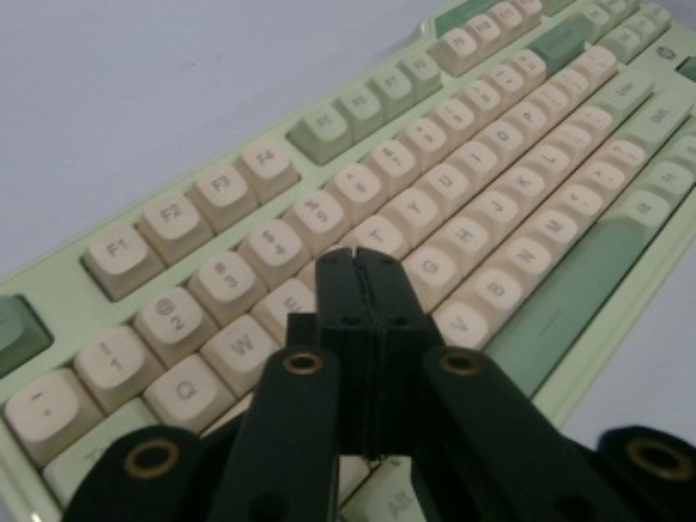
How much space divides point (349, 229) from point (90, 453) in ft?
0.315

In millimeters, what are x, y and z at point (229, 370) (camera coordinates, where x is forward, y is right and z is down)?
(121, -31, 29)

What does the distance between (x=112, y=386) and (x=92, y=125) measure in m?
0.141

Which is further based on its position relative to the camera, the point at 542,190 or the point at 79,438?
the point at 542,190

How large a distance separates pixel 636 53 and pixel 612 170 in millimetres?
95

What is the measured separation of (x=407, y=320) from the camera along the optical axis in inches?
3.01

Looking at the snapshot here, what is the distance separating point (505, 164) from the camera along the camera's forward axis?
18.5 centimetres

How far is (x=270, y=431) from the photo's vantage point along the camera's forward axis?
2.14 inches

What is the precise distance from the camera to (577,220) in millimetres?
172

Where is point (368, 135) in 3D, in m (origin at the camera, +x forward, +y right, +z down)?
(0.179, 0.007, -0.047)

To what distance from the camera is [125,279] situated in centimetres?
12.7

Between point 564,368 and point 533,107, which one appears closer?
point 564,368

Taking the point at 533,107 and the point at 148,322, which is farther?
the point at 533,107

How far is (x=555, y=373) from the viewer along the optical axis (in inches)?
5.69

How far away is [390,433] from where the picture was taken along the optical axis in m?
0.076

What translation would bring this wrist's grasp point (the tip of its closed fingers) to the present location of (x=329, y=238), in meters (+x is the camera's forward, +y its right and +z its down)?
(0.035, -0.006, -0.014)

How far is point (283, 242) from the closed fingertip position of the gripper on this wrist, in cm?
3.5

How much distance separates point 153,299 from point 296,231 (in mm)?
47

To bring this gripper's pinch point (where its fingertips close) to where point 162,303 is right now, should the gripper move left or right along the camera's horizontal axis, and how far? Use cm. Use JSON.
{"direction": "left", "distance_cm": 5.0}

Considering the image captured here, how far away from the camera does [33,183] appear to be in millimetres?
180

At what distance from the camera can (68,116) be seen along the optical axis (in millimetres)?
203

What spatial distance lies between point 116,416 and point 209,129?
0.140 metres

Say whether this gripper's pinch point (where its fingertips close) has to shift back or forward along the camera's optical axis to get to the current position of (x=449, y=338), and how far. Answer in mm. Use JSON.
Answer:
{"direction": "forward", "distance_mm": 24}

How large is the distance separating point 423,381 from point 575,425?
0.379 feet

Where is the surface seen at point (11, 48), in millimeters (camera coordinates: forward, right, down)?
(222, -171, -108)

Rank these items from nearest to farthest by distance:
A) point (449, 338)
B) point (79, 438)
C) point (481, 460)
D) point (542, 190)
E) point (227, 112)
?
point (481, 460)
point (79, 438)
point (449, 338)
point (542, 190)
point (227, 112)

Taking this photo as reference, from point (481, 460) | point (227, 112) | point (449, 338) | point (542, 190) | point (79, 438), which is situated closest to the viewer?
point (481, 460)
